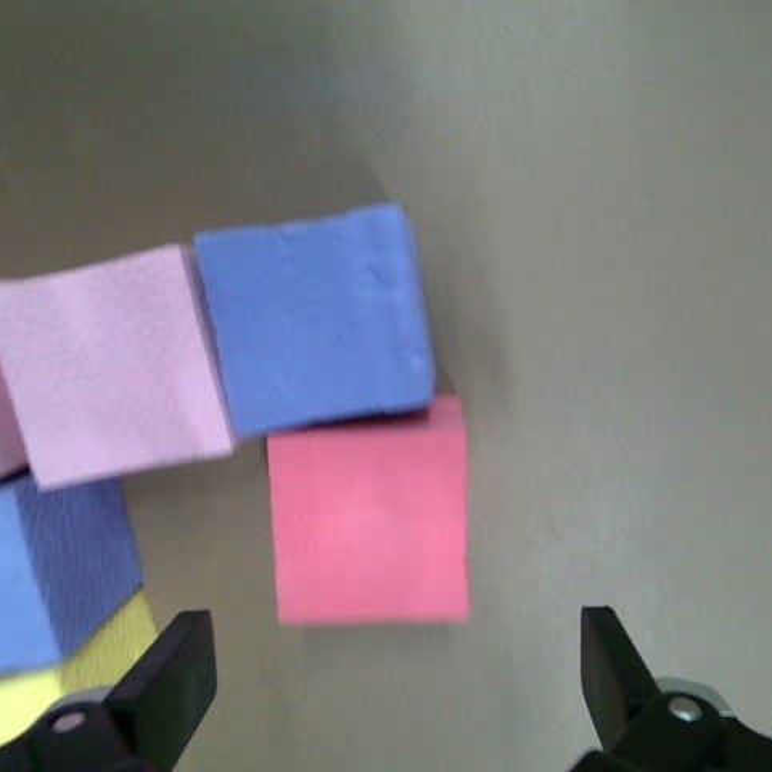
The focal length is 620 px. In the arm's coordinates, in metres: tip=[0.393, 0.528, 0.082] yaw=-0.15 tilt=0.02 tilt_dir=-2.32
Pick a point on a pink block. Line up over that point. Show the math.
Pink block: at (369, 494)
Where the gripper would land: (403, 580)
Error right in the image ≈ -0.009 m
Error up in the image ≈ 0.027 m
Image right, in the arm's axes = (cos(yaw), sin(yaw)) = (cos(-0.15), sin(-0.15)) = (0.989, -0.149)
Image up, in the arm's axes = (-sin(yaw), cos(yaw)) = (0.149, 0.989)
Move = error right × image right + error up × image up = -0.009 × (0.989, -0.149) + 0.027 × (0.149, 0.989) = (-0.005, 0.028) m
New position = tip + move = (0.393, 0.528) + (-0.005, 0.028) = (0.388, 0.556) m
Distance to move = √((-0.005)² + 0.028²) = 0.028 m
Lined up before moving (within 0.02 m)? 0.028 ≥ 0.02, so no
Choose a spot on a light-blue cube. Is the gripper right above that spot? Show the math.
Light-blue cube: at (316, 301)
Where the gripper would land: (403, 580)
Error right in the image ≈ -0.024 m
Error up in the image ≈ 0.082 m
Image right, in the arm's axes = (cos(yaw), sin(yaw)) = (cos(-0.15), sin(-0.15)) = (0.989, -0.149)
Image up, in the arm's axes = (-sin(yaw), cos(yaw)) = (0.149, 0.989)
Move = error right × image right + error up × image up = -0.024 × (0.989, -0.149) + 0.082 × (0.149, 0.989) = (-0.012, 0.085) m
New position = tip + move = (0.393, 0.528) + (-0.012, 0.085) = (0.381, 0.613) m
Distance to move = √((-0.012)² + 0.085²) = 0.086 m
Lined up (within 0.02 m)? 0.086 ≥ 0.02, so no
